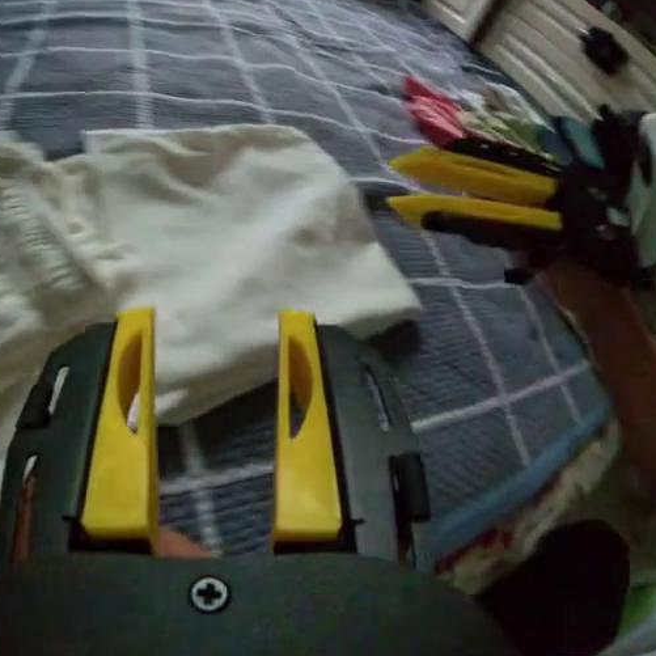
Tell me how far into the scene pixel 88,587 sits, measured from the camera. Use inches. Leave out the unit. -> 1.6
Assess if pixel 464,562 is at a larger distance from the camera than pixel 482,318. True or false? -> false
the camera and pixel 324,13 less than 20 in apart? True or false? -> false
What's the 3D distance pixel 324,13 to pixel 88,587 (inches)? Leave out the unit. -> 54.9
